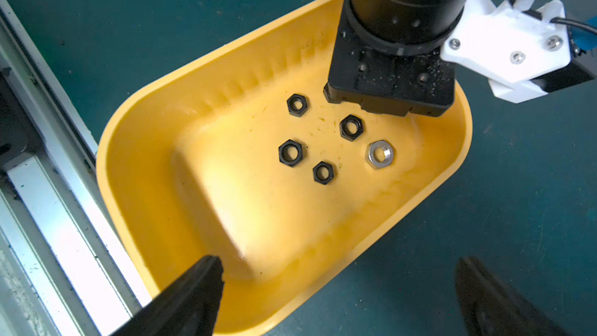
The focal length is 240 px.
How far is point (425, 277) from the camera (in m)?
0.23
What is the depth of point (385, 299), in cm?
21.9
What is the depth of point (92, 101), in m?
0.22
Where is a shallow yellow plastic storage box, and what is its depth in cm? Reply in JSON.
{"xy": [200, 190], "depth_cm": 21.4}
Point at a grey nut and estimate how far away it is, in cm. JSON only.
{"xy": [389, 152], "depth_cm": 23.9}
